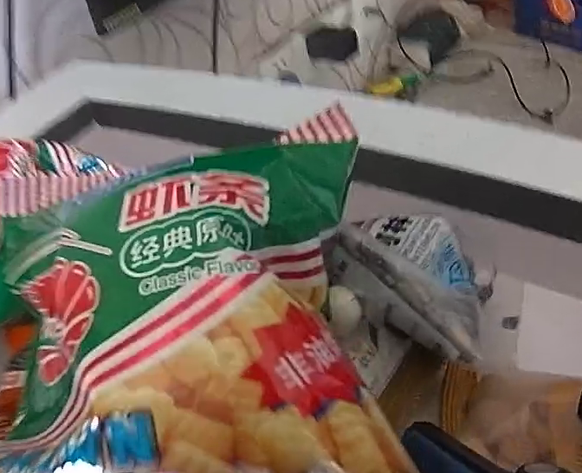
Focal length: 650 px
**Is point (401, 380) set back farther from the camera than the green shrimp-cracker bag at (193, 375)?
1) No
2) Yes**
2

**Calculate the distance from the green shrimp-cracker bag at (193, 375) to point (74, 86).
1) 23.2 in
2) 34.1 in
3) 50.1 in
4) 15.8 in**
4

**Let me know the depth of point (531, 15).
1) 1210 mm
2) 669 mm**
1

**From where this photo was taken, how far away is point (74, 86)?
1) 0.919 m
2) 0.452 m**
2

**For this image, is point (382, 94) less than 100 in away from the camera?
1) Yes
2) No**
1

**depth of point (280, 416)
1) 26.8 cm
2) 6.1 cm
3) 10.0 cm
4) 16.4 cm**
3

